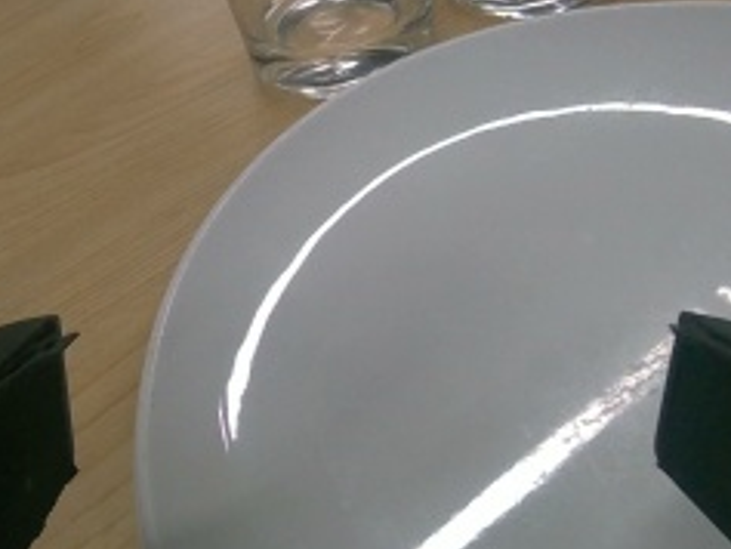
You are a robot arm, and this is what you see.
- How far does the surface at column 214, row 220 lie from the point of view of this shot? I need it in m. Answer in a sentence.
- The depth of the surface at column 214, row 220 is 0.16 m.
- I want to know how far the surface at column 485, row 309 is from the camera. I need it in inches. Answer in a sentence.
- From where the picture was taken, the surface at column 485, row 309 is about 6 in away.
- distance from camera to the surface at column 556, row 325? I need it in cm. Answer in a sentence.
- The depth of the surface at column 556, row 325 is 15 cm.
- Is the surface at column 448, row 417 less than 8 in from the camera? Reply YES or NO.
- YES.
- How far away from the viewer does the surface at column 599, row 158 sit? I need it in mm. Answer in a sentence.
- The distance between the lens and the surface at column 599, row 158 is 175 mm.
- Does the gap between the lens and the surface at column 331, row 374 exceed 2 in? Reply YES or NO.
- YES.
